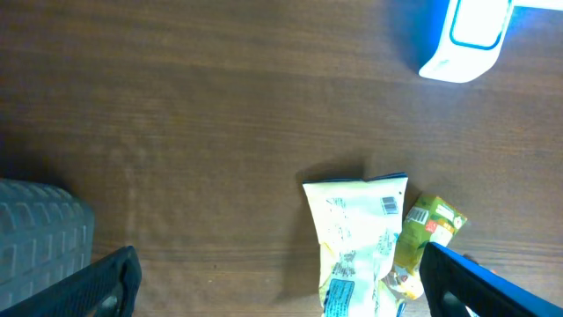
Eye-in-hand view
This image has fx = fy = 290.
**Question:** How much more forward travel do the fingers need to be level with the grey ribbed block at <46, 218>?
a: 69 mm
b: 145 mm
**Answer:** b

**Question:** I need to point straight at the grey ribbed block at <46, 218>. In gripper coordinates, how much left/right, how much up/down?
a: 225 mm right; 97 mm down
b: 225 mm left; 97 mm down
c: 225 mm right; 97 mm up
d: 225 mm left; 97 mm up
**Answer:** b

